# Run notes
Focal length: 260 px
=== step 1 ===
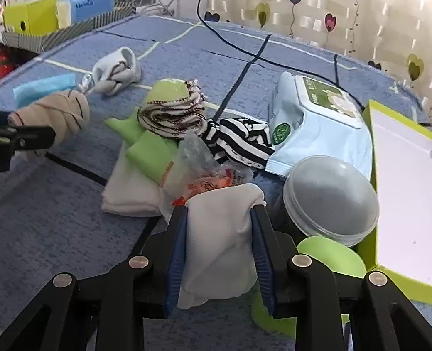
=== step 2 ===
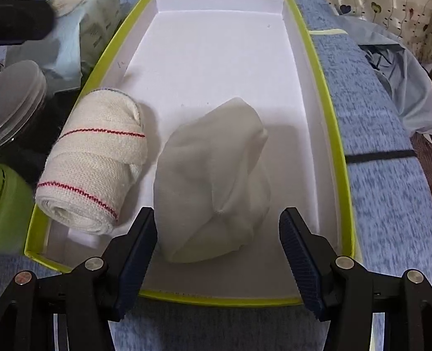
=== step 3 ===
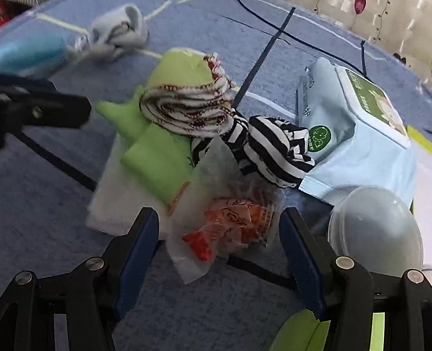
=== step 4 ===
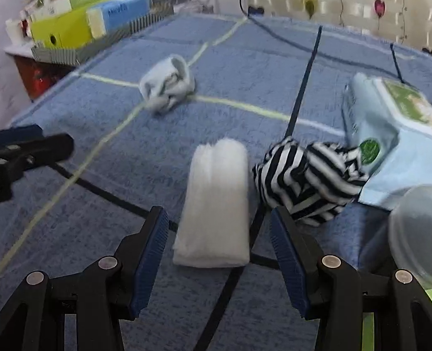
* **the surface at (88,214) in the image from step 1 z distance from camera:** 18.3 cm
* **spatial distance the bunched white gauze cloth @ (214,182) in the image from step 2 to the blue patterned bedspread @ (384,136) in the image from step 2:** 14.5 cm
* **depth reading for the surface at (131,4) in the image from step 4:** 44.1 cm
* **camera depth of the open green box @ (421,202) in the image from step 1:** 23.7 cm
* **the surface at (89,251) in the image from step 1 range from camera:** 16.3 cm
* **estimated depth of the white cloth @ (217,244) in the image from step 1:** 11.0 cm
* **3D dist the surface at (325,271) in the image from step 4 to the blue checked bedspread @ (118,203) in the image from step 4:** 16.9 cm
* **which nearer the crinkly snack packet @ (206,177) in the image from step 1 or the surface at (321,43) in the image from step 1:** the crinkly snack packet @ (206,177) in the image from step 1
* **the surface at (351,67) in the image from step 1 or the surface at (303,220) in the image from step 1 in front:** the surface at (303,220) in the image from step 1
